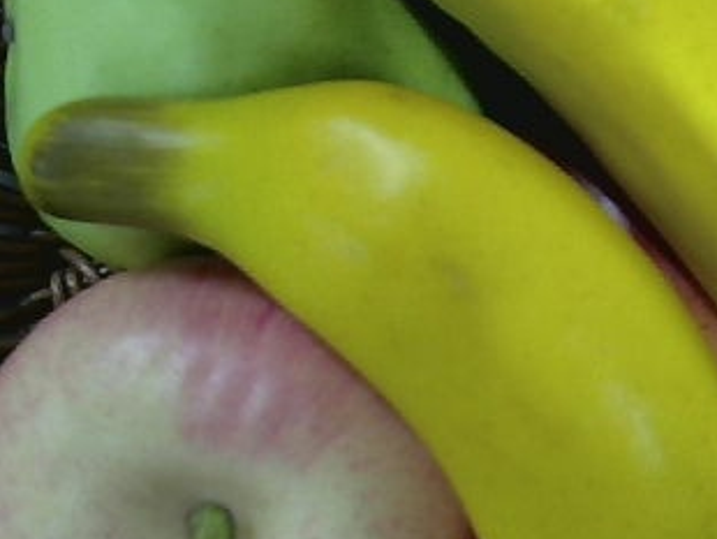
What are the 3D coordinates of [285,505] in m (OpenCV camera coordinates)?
(-0.010, 0.032, 0.144)

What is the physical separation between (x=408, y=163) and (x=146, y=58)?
48 millimetres

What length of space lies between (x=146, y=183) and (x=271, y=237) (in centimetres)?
2.1

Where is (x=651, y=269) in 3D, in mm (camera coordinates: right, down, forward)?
(37, 0, 135)

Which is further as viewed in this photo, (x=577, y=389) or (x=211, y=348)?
(x=211, y=348)

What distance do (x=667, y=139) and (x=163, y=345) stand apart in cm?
7.3

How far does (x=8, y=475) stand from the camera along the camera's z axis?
0.149 m

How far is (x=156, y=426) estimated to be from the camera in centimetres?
14.6

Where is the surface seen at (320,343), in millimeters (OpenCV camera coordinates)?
(-5, 10, 149)

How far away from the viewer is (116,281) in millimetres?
161

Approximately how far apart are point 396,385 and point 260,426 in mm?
22

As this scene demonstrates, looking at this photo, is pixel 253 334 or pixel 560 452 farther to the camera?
pixel 253 334

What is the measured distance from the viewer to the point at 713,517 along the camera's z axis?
0.125m

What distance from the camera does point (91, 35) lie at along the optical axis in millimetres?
157

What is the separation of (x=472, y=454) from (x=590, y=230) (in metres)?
0.032

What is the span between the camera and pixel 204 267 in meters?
0.159

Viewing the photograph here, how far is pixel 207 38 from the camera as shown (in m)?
0.157

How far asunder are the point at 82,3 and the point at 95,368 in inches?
2.09

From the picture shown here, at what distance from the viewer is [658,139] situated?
0.441ft

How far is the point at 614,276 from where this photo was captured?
129mm

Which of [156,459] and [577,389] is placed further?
[156,459]
